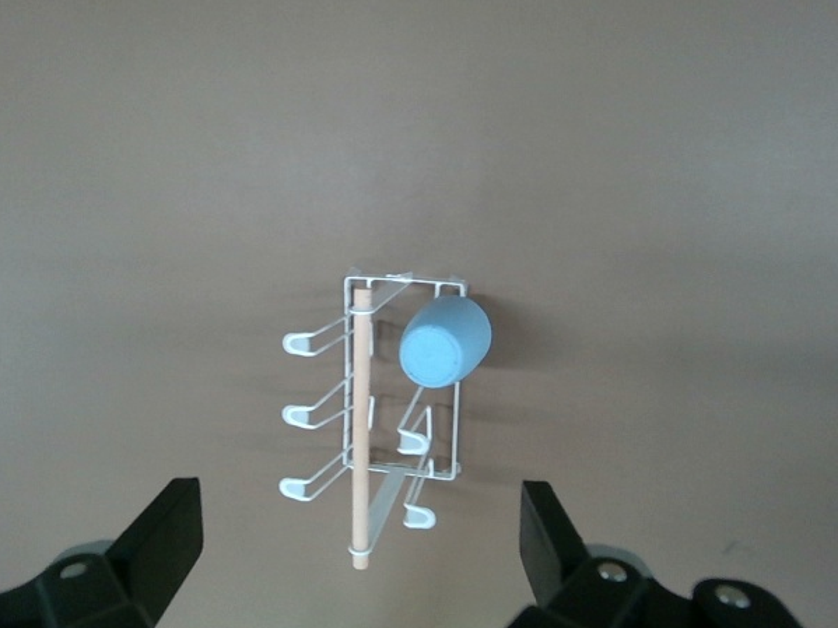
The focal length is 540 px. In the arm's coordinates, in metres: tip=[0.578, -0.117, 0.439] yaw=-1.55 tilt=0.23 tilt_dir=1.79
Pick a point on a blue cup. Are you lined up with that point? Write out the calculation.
Blue cup: at (444, 343)
Spot straight below the gripper: (462, 336)
Gap right in the image ≈ -0.013 m
Gap up in the image ≈ -0.004 m
Image right, in the arm's axes = (cos(yaw), sin(yaw)) = (cos(-1.55), sin(-1.55)) = (0.021, -1.000)
Image up, in the arm's axes = (-sin(yaw), cos(yaw)) = (1.000, 0.021)
Move = gap right × image right + gap up × image up = -0.013 × (0.021, -1.000) + (-0.004) × (1.000, 0.021) = (-0.004, 0.013) m
Target = tip + move = (0.578, -0.117) + (-0.004, 0.013) = (0.574, -0.104) m
Distance to move = √((-0.004)² + 0.013²) = 0.014 m
Lined up (within 0.02 m)? 0.014 < 0.02, so yes
